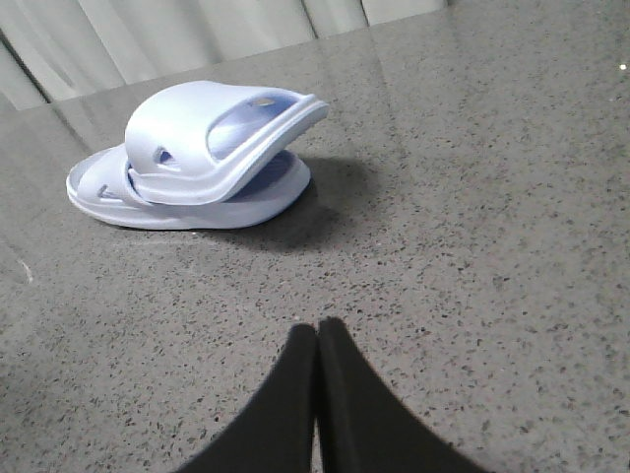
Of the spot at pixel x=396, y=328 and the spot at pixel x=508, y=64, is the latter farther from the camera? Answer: Yes
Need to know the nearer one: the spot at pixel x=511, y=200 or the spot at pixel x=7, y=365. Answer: The spot at pixel x=511, y=200.
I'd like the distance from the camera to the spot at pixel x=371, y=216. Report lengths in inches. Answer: Depth: 12.1 in.
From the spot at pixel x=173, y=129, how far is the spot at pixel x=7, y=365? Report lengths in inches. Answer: The distance is about 7.9 in.
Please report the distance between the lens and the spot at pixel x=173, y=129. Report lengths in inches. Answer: 11.4 in or so.
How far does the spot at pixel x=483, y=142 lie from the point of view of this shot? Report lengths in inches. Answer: The depth is 12.8 in.
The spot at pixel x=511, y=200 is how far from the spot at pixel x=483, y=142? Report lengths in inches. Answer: Estimated: 2.7 in.
